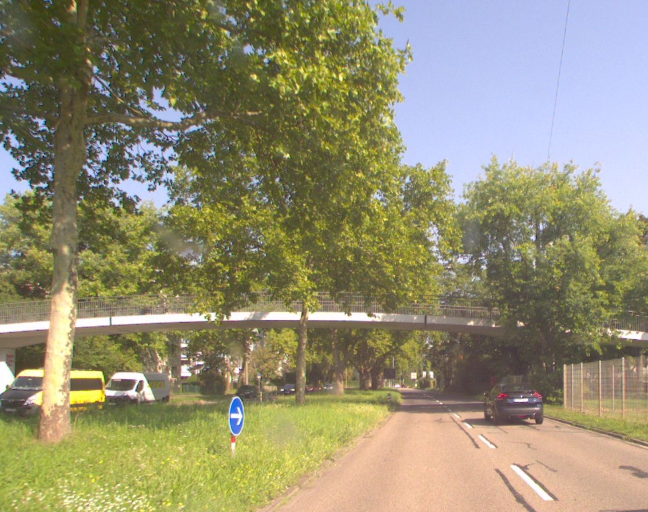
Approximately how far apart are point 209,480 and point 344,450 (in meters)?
6.22

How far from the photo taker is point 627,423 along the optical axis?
1495 centimetres

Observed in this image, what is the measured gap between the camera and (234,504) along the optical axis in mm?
5958

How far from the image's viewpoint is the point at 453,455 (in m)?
11.0

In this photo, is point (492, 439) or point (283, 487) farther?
point (492, 439)

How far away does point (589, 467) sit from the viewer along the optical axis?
8578 mm

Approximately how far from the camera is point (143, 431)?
37.1ft

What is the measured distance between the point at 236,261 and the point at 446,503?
1795 centimetres

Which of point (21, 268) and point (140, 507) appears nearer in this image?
point (140, 507)

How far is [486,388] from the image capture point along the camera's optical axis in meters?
50.2

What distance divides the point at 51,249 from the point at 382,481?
7122 mm

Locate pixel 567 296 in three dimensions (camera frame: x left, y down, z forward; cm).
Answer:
(-1145, 165, 2479)

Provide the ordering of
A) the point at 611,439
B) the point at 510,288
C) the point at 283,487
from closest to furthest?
the point at 283,487 < the point at 611,439 < the point at 510,288

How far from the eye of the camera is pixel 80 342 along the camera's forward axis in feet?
151

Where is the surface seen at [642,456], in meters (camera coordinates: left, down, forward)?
(-6.29, 3.78, 9.56)

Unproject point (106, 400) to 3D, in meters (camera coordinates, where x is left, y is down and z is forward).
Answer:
(7.08, 4.83, 19.57)

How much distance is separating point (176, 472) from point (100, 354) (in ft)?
145

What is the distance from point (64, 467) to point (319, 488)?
130 inches

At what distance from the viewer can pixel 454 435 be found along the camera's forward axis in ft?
50.9

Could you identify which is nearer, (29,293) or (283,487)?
(283,487)

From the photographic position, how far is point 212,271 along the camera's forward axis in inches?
920

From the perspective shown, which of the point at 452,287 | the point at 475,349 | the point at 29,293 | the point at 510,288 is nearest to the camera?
the point at 510,288

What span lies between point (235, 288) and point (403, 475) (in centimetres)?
1576
